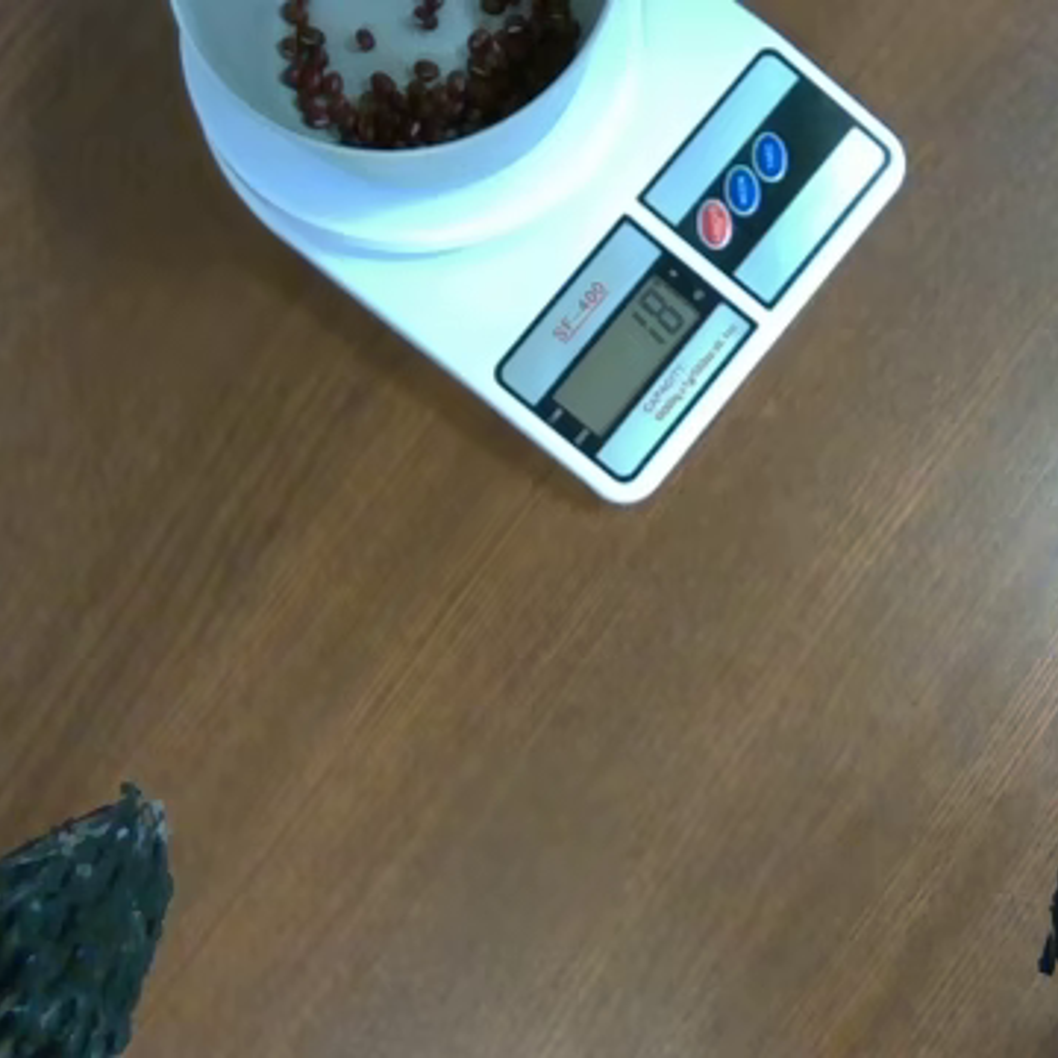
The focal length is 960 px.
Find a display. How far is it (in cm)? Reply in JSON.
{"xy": [630, 354], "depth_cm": 30.3}
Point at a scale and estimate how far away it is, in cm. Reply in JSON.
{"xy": [598, 277], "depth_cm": 30.2}
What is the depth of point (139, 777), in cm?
30.7
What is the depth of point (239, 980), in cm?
30.1
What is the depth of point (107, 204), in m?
0.328
